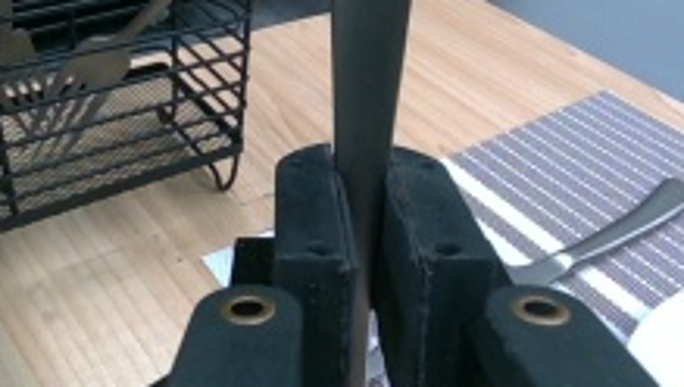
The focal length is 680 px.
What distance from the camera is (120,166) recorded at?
0.305 metres

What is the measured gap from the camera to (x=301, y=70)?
42.2 centimetres

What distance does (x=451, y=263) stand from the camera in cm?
7.7

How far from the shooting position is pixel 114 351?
24.6 cm

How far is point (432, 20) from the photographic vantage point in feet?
1.653

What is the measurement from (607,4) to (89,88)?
1.456 meters

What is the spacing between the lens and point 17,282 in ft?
0.864

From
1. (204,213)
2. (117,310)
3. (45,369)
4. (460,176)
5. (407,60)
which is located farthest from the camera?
(407,60)

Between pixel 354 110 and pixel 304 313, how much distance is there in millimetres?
27

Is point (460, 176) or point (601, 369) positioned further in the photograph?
point (460, 176)

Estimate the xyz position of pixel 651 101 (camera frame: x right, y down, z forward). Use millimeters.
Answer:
(199, -60, 449)

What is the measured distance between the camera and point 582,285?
30.6 cm

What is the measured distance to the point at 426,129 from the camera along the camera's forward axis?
38.8cm

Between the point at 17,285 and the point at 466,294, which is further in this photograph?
the point at 17,285

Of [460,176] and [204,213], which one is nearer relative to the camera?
[204,213]

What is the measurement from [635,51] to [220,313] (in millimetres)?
1609

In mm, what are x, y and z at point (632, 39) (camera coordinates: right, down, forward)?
(630, -339, 1501)

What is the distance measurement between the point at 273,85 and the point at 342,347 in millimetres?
337

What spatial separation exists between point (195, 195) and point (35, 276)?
0.081m

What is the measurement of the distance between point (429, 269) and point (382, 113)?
22 millimetres

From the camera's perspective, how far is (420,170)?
98 mm

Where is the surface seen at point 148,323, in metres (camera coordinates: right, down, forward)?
(-0.074, 0.049, 0.258)

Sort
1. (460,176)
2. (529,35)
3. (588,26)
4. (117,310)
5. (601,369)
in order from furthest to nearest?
(588,26) → (529,35) → (460,176) → (117,310) → (601,369)
